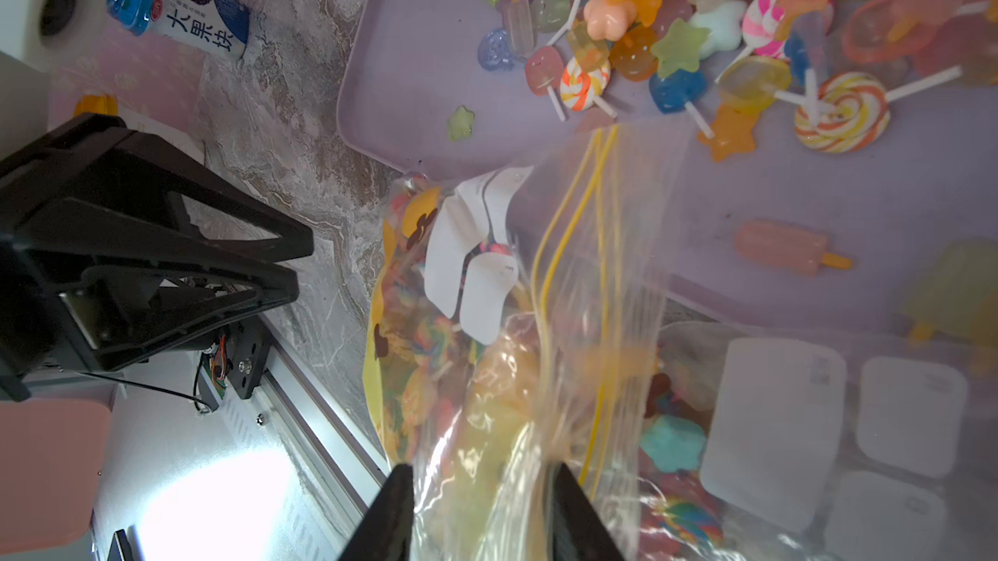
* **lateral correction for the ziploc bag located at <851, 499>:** right by 10 centimetres
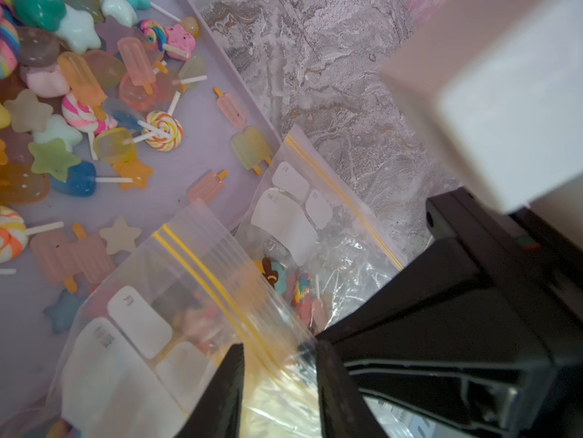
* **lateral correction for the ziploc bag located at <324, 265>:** right by 4 centimetres
